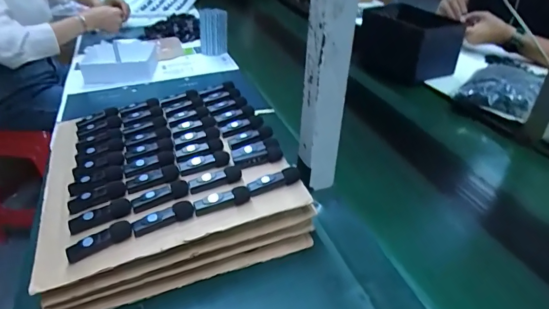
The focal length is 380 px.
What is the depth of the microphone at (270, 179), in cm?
45.1
